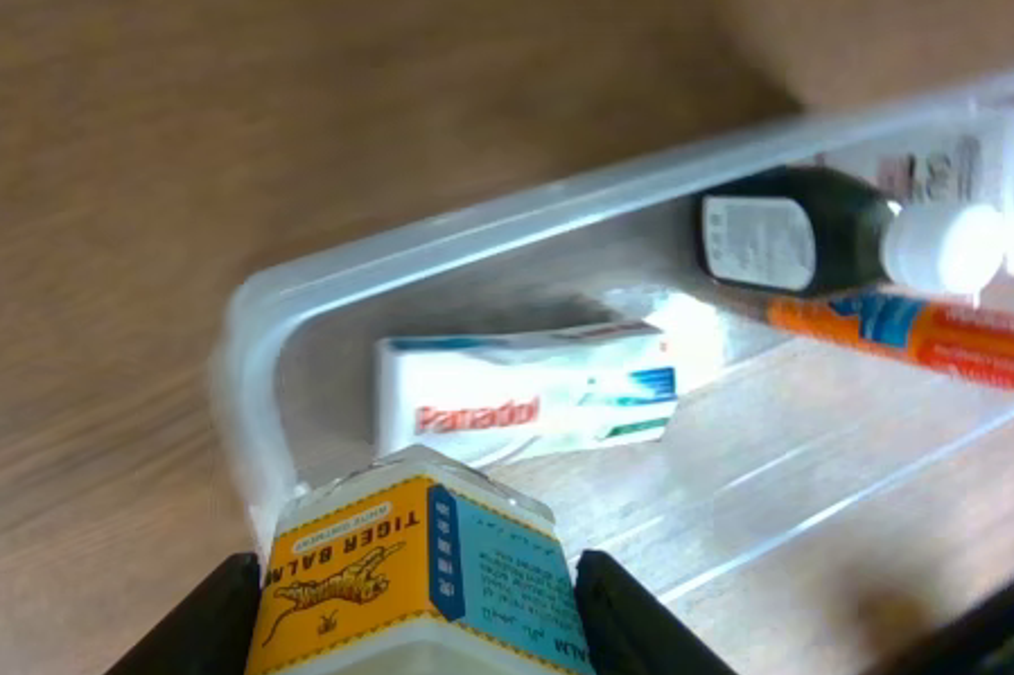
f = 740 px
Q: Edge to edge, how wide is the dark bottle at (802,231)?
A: 4.0 cm
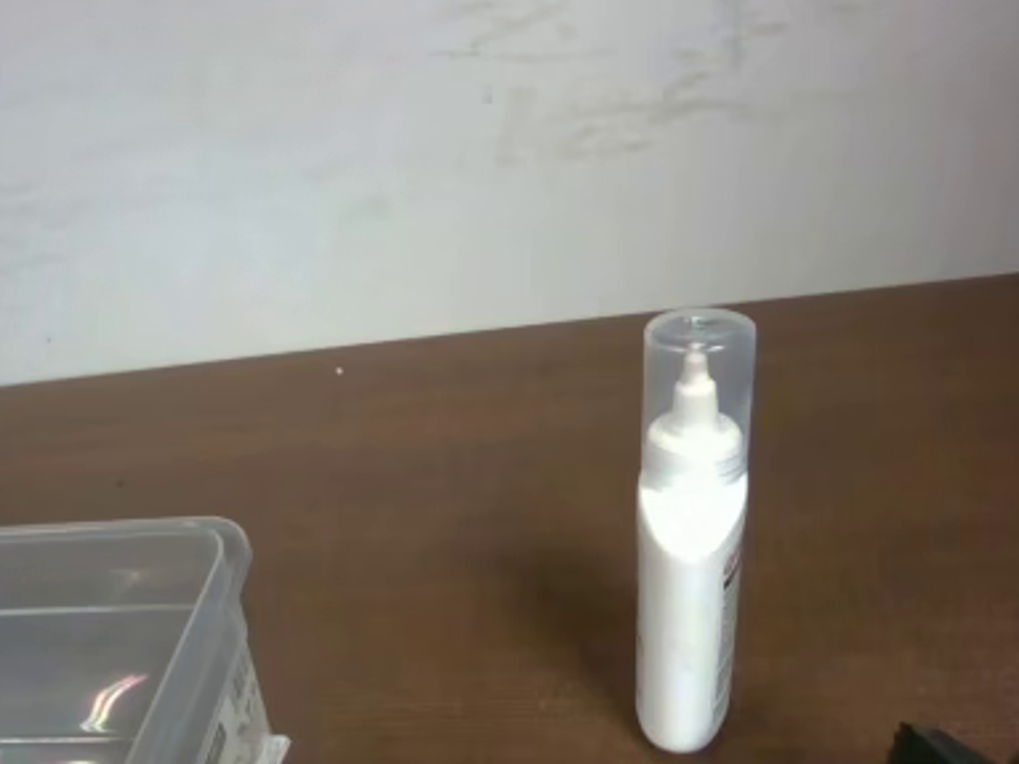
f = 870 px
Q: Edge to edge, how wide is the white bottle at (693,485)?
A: 2.8 cm
